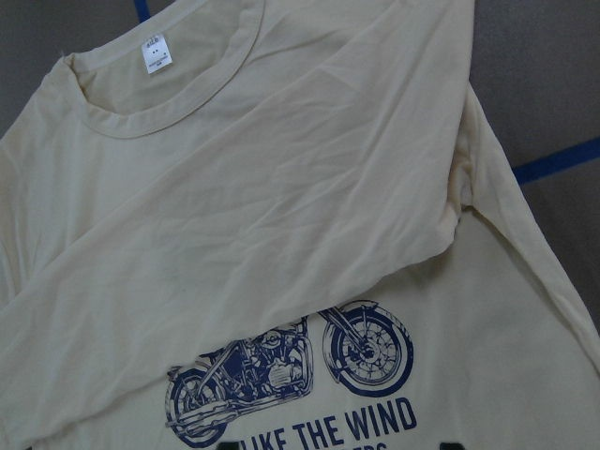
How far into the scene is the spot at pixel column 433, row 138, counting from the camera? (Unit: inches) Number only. 9.3
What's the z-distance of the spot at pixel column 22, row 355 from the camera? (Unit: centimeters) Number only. 34.4
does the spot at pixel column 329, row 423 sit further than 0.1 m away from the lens yes
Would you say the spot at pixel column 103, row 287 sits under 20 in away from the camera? yes
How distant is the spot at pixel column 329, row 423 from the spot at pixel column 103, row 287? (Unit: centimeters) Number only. 18.9
